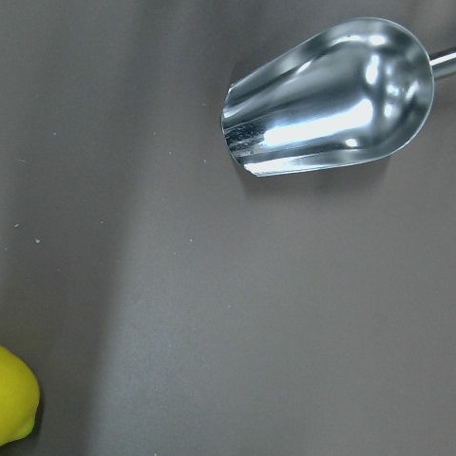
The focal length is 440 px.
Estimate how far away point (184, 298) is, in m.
0.350
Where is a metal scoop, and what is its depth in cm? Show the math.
Position in the image: (331, 95)
Opposite edges: (354, 19), (397, 150)
Size in pixels = sqrt((397 - 354)^2 + (150 - 19)^2) = 138 px
Real size ≈ 9.5 cm
Distance = focal length * real size / size in pixels = 440 * 9.5 / 138 = 30.3 cm
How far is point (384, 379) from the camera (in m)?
0.366
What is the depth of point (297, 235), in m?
0.351
